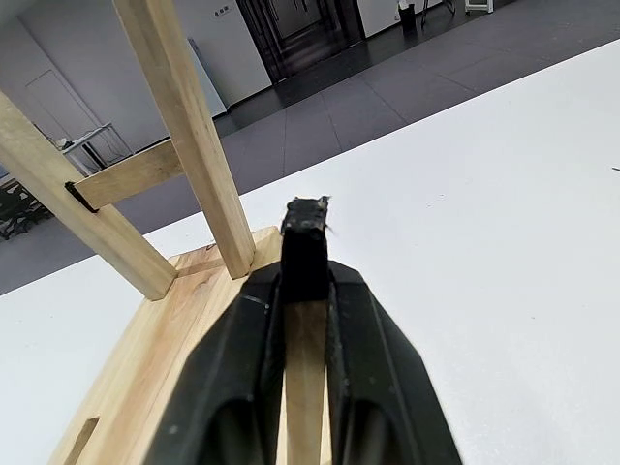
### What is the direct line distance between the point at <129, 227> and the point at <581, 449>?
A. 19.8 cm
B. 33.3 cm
B. 33.3 cm

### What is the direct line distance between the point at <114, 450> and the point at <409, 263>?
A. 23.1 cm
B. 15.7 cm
A. 23.1 cm

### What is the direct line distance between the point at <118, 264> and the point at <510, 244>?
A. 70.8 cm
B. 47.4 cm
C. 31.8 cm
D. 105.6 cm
C. 31.8 cm

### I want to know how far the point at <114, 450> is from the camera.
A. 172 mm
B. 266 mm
A. 172 mm

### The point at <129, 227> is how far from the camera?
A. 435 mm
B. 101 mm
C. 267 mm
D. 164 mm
C. 267 mm

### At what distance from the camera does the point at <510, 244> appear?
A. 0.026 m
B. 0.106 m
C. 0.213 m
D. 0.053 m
C. 0.213 m

